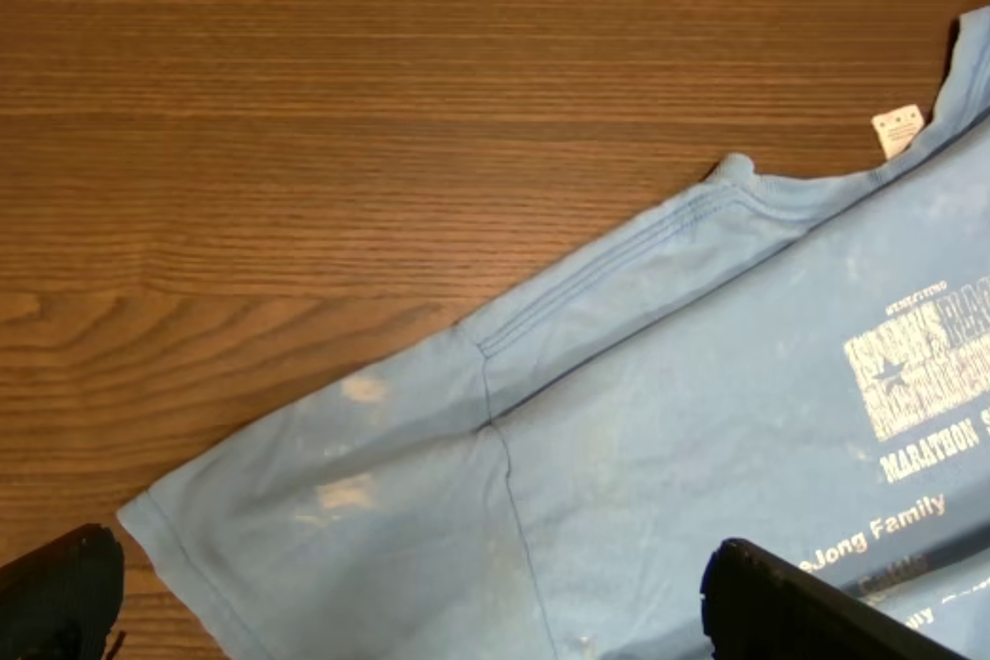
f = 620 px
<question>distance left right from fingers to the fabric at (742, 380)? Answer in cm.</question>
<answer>15.4 cm right</answer>
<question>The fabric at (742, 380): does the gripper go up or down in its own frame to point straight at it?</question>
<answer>down</answer>
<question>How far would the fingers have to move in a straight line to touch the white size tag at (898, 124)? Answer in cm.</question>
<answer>35.7 cm</answer>
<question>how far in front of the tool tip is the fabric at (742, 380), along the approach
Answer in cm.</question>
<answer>18.3 cm</answer>
